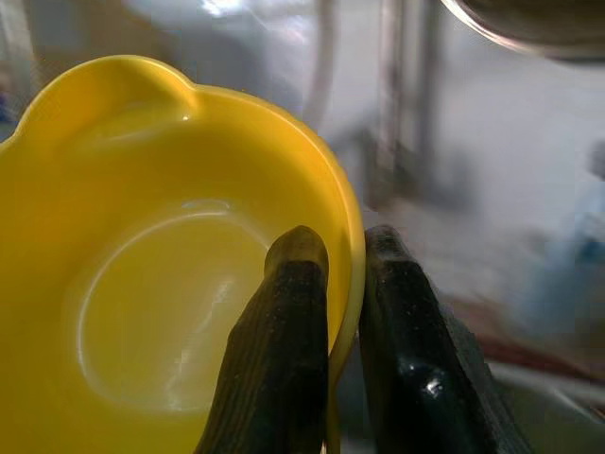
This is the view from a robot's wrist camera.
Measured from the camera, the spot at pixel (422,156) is 36 cm away.
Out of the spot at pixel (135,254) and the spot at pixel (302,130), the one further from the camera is the spot at pixel (135,254).
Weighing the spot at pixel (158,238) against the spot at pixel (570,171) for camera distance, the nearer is the spot at pixel (158,238).
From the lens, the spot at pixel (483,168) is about 34 cm away.
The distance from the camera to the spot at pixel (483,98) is 33 cm.
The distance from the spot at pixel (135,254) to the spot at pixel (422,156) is 29 cm.
